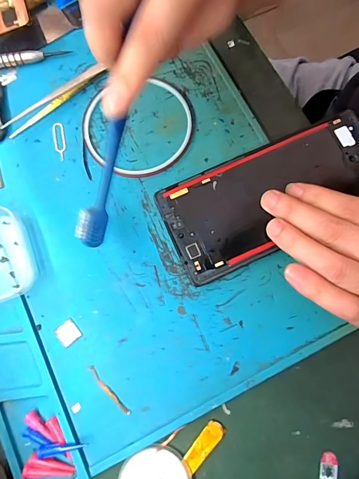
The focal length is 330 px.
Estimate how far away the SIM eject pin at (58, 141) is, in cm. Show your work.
Endpoints: (56, 123), (62, 160)
Physical span ≈ 2.9 cm
Apparent span = √((62 - 56)² + (160 - 123)²) = 37 px
Distance = focal length × physical span / apparent span = 330 × 2.9 / 37 = 25.9 cm
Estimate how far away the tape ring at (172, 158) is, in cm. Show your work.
Endpoints: (81, 128), (194, 128)
Physical span ≈ 8.7 cm
Apparent span = 194 - 81 = 113 px
Distance = focal length × physical span / apparent span = 330 × 8.7 / 113 = 25.4 cm
